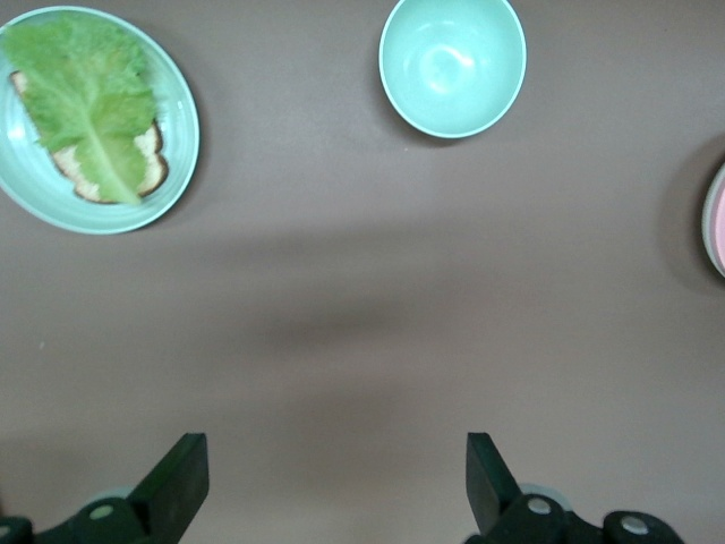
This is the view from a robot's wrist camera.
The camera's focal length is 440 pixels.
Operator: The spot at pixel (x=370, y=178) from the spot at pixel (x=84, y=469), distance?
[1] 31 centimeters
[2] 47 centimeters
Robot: [2] 47 centimeters
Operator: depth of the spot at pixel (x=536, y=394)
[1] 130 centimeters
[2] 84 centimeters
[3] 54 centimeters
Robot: [3] 54 centimeters
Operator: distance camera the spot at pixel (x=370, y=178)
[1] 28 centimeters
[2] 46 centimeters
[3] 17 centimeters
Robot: [2] 46 centimeters
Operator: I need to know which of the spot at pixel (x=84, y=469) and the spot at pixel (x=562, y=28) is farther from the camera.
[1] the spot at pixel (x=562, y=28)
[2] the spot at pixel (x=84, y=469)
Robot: [2] the spot at pixel (x=84, y=469)
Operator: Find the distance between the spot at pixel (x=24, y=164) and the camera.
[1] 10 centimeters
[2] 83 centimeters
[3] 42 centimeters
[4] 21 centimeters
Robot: [3] 42 centimeters
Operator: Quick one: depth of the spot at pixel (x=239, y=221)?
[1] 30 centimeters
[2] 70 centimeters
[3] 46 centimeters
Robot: [3] 46 centimeters
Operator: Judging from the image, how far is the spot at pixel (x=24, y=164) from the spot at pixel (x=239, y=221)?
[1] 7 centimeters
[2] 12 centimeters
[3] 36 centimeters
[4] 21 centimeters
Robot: [4] 21 centimeters
